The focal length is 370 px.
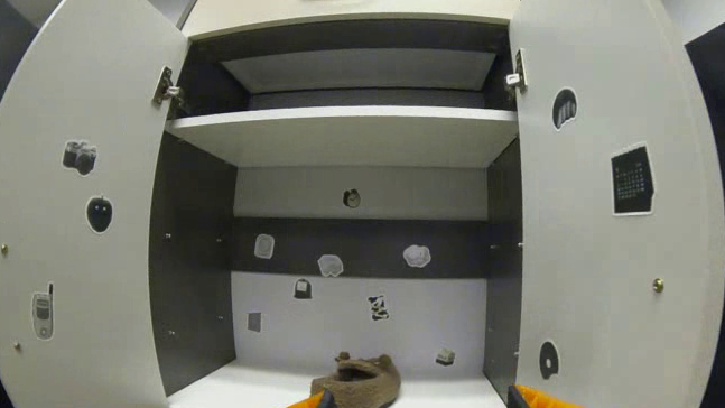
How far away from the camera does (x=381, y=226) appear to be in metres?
0.673

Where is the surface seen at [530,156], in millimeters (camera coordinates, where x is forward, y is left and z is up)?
(370, -188, 64)

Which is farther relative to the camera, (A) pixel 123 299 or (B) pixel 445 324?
(B) pixel 445 324

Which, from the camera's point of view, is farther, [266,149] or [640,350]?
[266,149]

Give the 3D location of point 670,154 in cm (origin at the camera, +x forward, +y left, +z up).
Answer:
(13.9, -16.3, 3.5)

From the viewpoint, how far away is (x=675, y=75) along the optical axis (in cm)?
12.6

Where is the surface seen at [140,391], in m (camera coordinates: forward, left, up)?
(0.360, 0.322, -0.280)

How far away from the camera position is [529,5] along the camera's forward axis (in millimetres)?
339

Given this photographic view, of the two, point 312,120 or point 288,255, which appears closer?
point 312,120

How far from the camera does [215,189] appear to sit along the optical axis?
64.4 centimetres

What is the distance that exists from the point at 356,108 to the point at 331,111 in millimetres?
34

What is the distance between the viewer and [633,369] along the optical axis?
148 mm

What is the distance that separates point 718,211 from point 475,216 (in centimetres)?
55.5

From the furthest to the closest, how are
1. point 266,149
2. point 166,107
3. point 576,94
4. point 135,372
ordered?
1. point 266,149
2. point 166,107
3. point 135,372
4. point 576,94

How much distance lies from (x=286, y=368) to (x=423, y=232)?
41.2 centimetres

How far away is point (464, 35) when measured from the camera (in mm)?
480

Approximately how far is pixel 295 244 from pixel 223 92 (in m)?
0.371

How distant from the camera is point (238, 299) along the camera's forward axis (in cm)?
67.8

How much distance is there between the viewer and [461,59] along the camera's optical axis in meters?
0.586

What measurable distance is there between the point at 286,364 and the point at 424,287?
0.333m

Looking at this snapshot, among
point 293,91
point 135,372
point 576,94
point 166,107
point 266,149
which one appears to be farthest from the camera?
point 293,91

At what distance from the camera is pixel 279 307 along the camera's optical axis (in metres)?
0.666

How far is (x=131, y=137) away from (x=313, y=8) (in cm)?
32.8
